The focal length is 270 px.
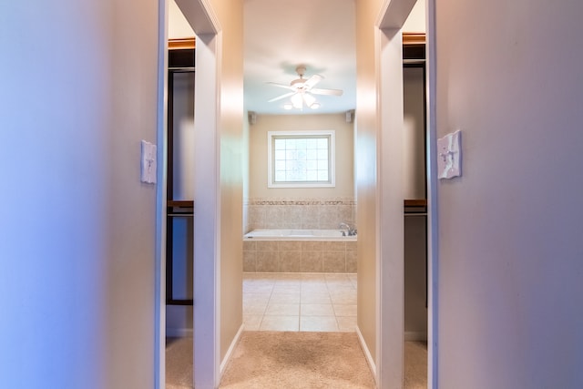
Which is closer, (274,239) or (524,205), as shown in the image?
(524,205)

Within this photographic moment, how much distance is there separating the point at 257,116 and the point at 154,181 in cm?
468

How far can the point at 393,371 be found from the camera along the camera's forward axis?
1.48 m

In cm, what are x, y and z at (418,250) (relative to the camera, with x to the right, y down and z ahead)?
(97, 42, 207)

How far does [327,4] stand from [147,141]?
7.33 feet

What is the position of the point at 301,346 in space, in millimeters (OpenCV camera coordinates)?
(69, 1097, 1962)

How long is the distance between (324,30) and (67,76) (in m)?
2.68

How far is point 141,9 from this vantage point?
0.85 m

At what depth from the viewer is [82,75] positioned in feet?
2.08

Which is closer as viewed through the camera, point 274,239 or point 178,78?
point 178,78

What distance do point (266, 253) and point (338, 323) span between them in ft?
6.04

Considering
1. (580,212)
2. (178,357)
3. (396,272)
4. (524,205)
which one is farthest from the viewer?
(178,357)

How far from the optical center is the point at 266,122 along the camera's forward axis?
17.7 ft

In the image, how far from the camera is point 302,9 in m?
2.45

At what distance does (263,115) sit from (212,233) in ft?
13.8

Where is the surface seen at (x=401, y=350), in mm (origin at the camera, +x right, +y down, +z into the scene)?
(597, 847, 1479)

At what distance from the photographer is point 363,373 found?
5.41 ft

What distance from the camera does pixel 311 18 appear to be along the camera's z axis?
2.57 meters

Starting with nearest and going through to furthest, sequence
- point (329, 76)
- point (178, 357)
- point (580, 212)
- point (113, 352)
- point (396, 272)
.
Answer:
point (580, 212), point (113, 352), point (396, 272), point (178, 357), point (329, 76)

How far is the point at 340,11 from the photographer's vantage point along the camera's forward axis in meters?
2.46

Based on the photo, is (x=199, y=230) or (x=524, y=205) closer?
(x=524, y=205)

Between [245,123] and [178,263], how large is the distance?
349 centimetres

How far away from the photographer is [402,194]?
59.7 inches
